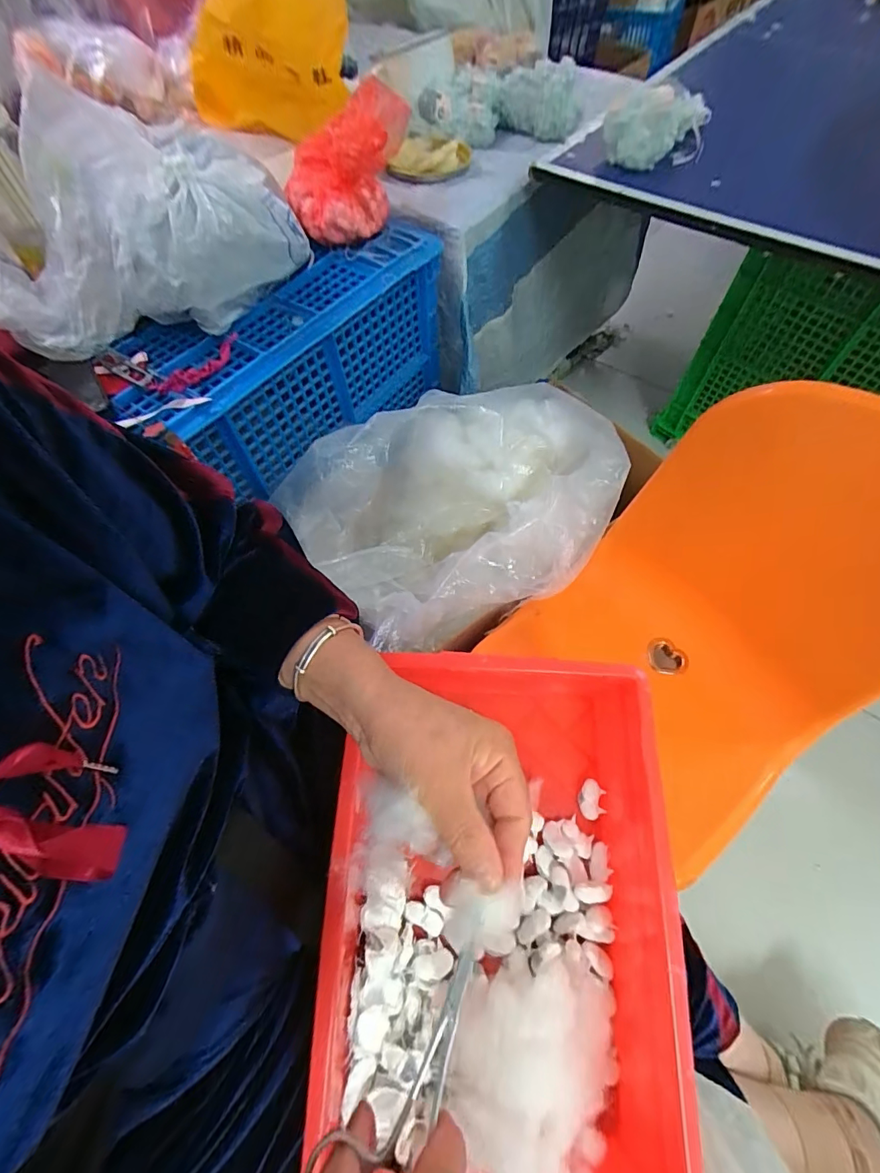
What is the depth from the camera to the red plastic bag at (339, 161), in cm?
59.1
